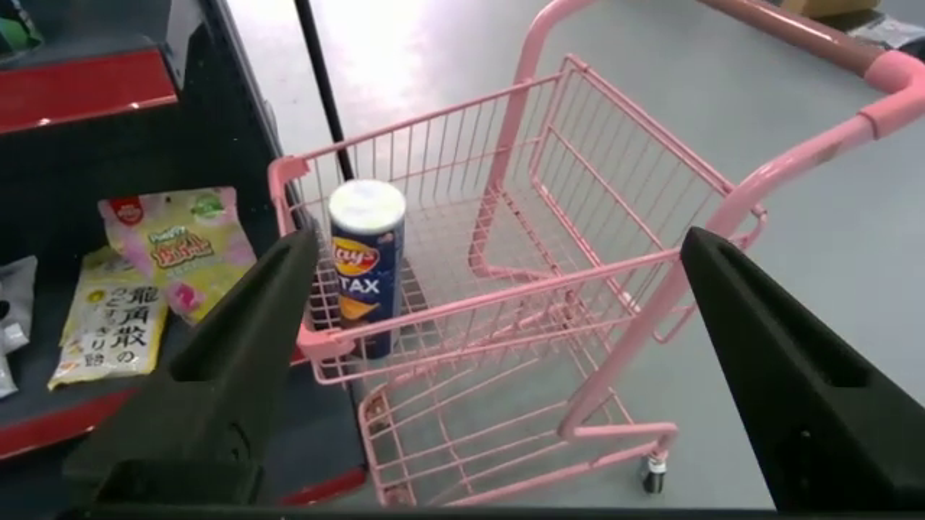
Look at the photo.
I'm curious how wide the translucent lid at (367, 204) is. Approximately 6.5 cm.
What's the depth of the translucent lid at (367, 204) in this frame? Approximately 40.8 cm.
